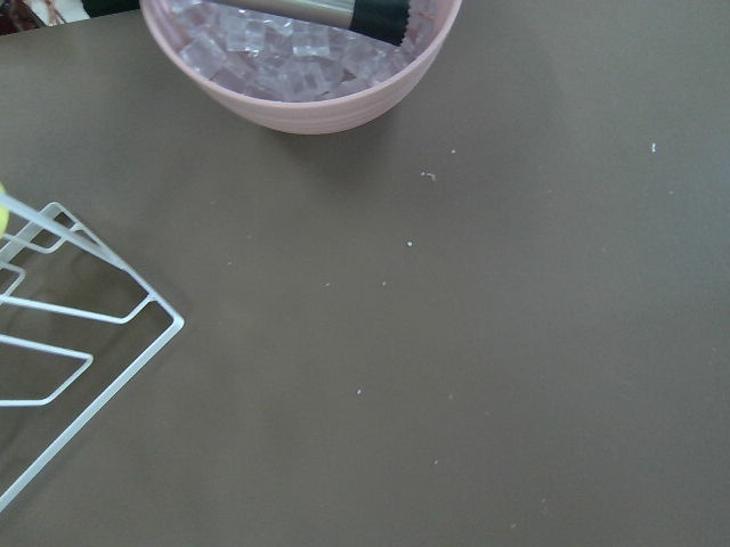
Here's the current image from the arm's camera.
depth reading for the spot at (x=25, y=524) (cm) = 33.7
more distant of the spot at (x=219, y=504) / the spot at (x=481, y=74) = spot at (x=481, y=74)
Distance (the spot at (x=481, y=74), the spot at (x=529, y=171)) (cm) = 8.7
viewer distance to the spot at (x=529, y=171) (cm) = 38.9
